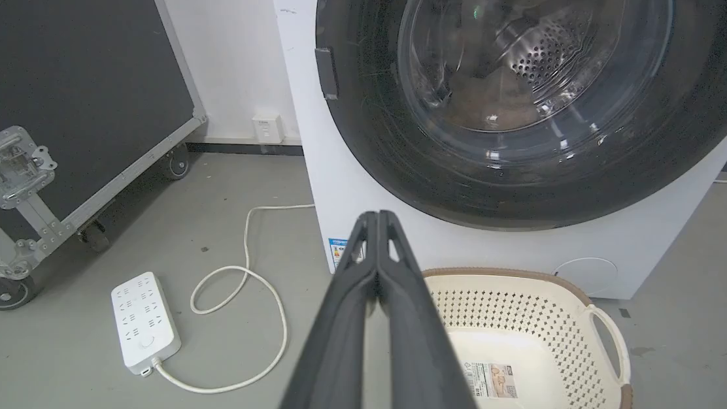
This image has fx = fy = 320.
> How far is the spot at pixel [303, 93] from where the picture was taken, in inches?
17.9 in
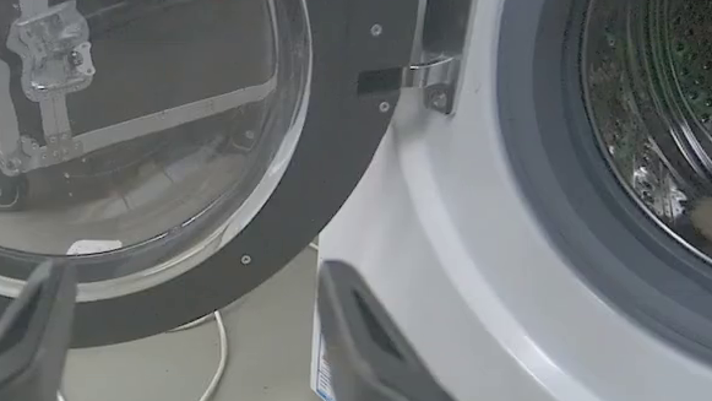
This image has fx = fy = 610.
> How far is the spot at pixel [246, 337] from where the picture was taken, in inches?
33.1 in
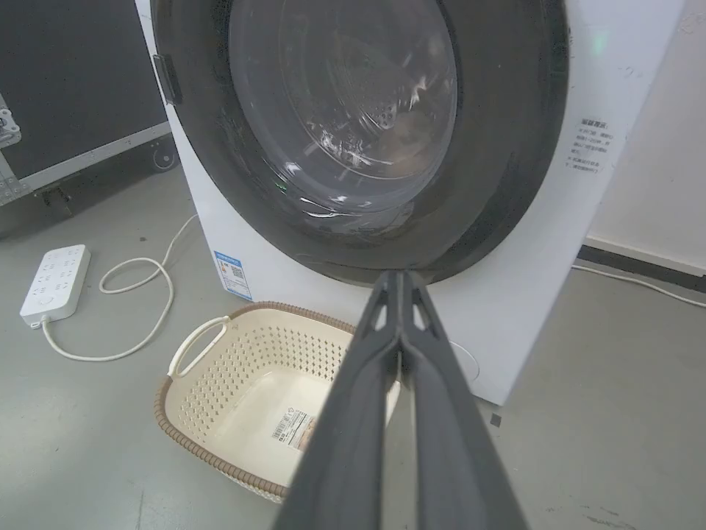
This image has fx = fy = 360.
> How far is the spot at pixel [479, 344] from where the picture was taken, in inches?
20.5 in
